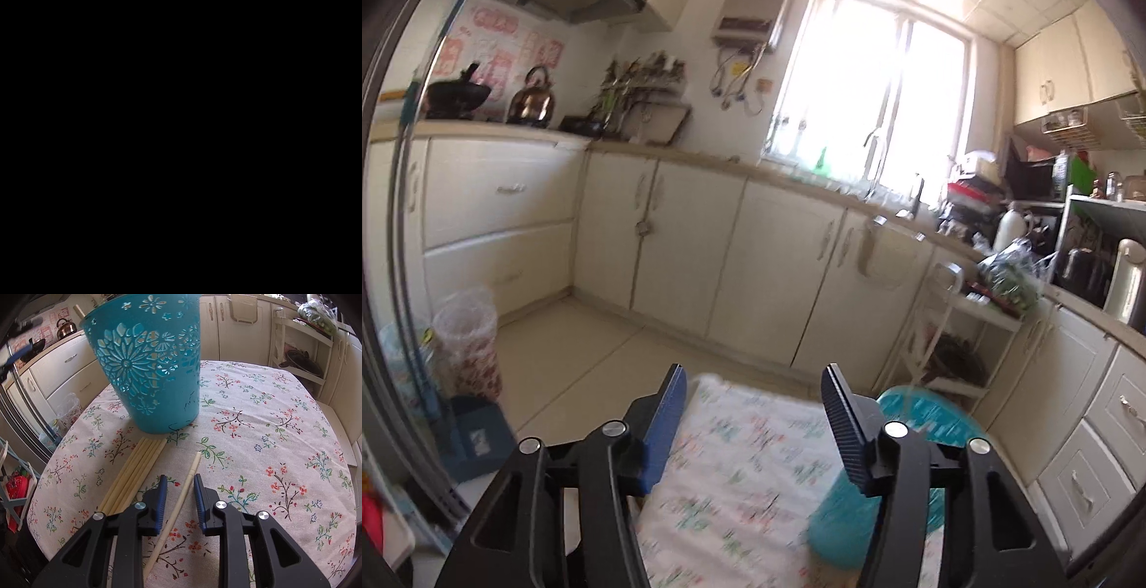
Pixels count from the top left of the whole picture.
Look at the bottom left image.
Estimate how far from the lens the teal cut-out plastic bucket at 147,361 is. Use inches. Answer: That's 4 in.
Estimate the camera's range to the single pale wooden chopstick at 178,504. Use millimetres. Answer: Looks like 116 mm.
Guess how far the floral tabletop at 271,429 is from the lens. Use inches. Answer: Depth: 6 in.
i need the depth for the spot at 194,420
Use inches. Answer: 7 in from the camera.
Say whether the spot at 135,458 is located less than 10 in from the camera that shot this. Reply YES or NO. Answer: YES
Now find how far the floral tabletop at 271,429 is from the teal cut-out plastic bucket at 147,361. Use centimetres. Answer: Estimated: 16 cm.
